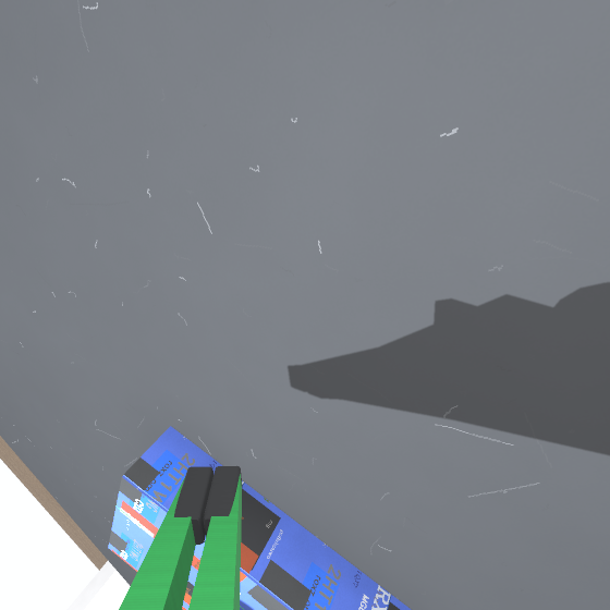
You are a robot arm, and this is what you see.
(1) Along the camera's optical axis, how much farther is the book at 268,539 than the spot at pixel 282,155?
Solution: 9.2 cm
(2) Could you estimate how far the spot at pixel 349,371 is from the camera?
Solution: 14.9 cm
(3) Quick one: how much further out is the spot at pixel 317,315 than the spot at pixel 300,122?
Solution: 3.1 cm
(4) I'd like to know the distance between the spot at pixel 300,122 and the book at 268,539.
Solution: 19.8 cm
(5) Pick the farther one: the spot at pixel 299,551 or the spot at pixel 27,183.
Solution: the spot at pixel 299,551
